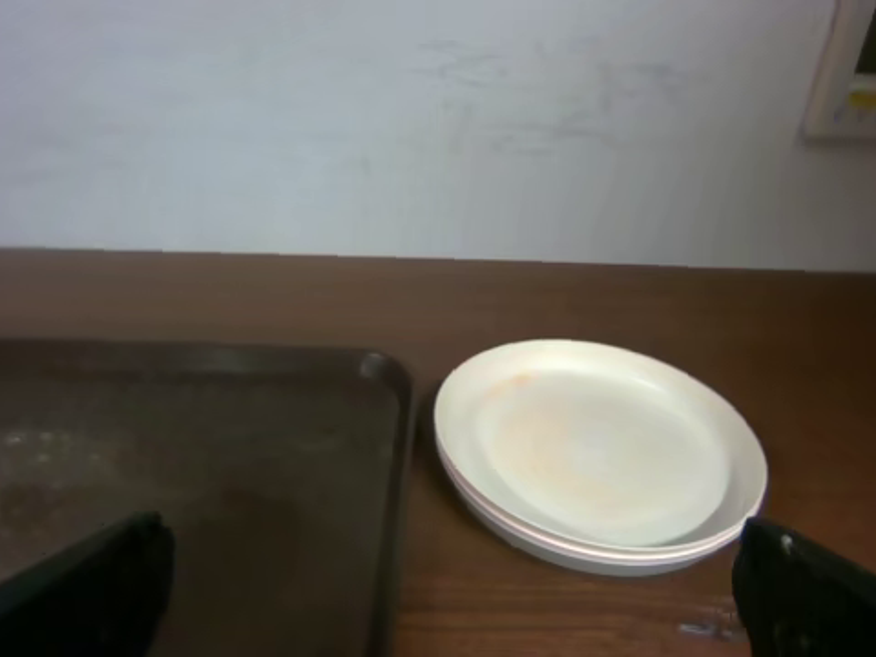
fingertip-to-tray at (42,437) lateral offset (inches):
left 10
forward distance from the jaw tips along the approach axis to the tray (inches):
9
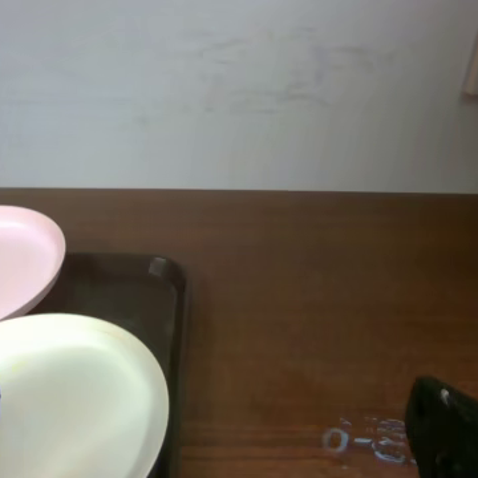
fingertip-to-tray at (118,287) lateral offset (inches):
left 3
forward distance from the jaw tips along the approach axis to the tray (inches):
11
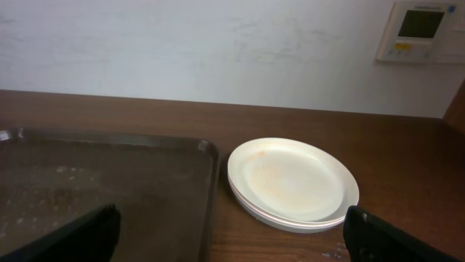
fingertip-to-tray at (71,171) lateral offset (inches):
left 10
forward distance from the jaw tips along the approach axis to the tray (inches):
9
